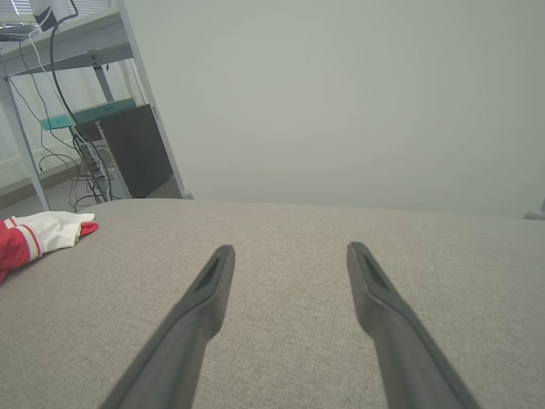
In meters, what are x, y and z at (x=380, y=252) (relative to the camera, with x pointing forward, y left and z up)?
(0.292, -0.115, -0.051)

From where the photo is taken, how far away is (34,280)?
0.35 m

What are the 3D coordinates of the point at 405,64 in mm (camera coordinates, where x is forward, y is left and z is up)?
(504, -247, 262)

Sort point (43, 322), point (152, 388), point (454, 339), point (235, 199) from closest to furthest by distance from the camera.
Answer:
point (152, 388) → point (454, 339) → point (43, 322) → point (235, 199)

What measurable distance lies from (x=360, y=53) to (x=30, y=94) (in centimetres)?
177.9

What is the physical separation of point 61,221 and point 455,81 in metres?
0.71

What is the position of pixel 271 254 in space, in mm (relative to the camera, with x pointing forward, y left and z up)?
(316, 2, -56)

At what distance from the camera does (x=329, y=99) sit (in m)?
0.59

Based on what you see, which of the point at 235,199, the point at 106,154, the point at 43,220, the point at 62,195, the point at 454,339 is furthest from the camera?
the point at 62,195

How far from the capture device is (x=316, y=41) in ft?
1.76

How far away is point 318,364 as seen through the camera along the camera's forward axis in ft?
0.62

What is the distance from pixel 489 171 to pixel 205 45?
658 mm

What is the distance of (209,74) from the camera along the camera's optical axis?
2.112 ft

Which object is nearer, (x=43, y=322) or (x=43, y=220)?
(x=43, y=322)

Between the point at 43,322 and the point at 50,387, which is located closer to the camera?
the point at 50,387

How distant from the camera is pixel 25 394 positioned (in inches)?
8.42

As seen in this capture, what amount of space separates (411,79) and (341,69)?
0.14 m

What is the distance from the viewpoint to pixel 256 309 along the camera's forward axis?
24.3 cm

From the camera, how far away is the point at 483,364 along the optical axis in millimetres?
168

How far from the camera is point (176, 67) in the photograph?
66.0cm

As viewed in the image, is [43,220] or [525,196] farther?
[525,196]

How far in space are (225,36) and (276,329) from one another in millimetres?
590

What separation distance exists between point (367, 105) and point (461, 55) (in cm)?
18.0
